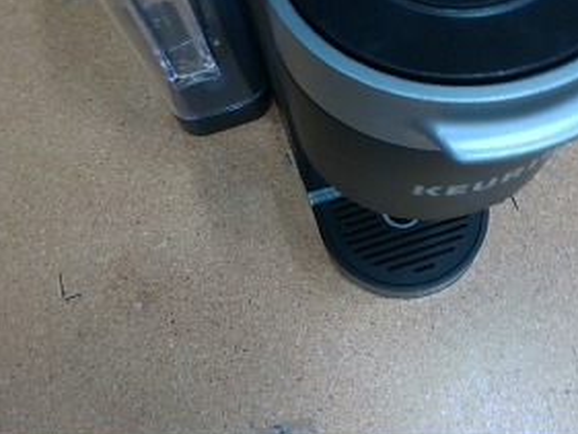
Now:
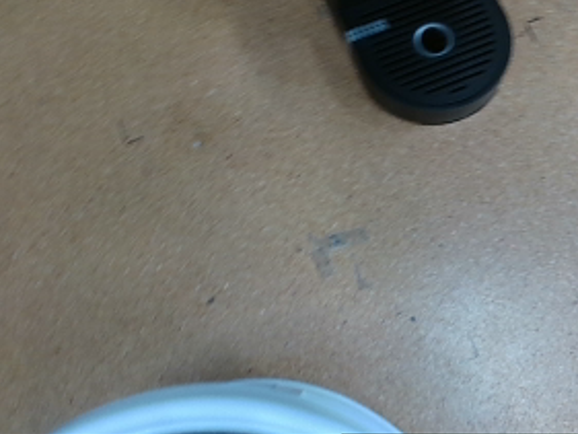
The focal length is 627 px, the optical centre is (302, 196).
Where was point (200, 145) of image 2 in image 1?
[143, 306]
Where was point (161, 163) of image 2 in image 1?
[99, 324]
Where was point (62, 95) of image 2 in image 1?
[5, 240]
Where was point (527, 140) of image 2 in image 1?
[502, 325]
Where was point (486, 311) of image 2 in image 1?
out of view
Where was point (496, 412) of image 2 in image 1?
out of view
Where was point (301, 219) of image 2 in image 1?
[244, 401]
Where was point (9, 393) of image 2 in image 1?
out of view
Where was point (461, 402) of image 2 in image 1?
out of view
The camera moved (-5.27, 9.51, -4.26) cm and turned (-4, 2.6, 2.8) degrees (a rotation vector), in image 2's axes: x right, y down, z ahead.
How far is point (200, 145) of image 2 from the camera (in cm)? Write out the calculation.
Match in image 1: (143, 306)
Lens distortion: small
With the camera's turn undone = (143, 306) rotated by (4, -2.6, -2.8) degrees = (119, 271)
Disparity in y = 271 - 145 = 126 px
Pixels from centre = 271 - 196 = 75 px
Depth = (focal length * move down - pixels from centre * move ahead) / disparity = (627 * 9.51 - 75 * (-4.26)) / 126 = (5962.77 - (-319.5)) / 126 = 6282.27 / 126 = 49.9 cm
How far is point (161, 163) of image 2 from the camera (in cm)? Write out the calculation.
Match in image 1: (99, 324)
Lens distortion: small
With the camera's turn undone = (99, 324) rotated by (4, -2.6, -2.8) degrees = (75, 291)
Disparity in y = 291 - 163 = 128 px
Pixels from centre = 291 - 196 = 95 px
Depth = (focal length * move down - pixels from centre * move ahead) / disparity = (627 * 9.51 - 95 * (-4.26)) / 128 = (5962.77 - (-404.7)) / 128 = 6367.47 / 128 = 49.7 cm
